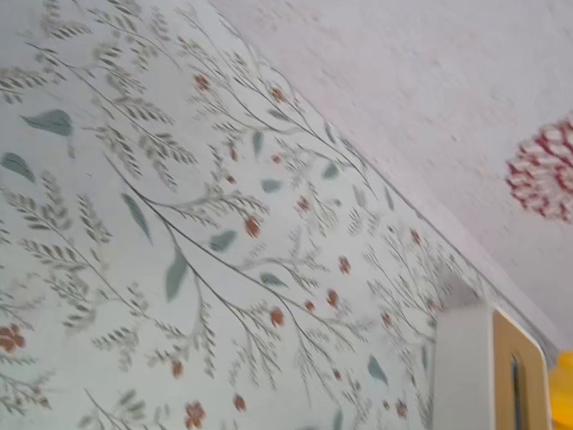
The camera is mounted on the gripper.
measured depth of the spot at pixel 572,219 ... 0.561 m
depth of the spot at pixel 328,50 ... 0.450 m
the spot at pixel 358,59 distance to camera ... 0.453 m
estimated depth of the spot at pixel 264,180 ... 0.373 m
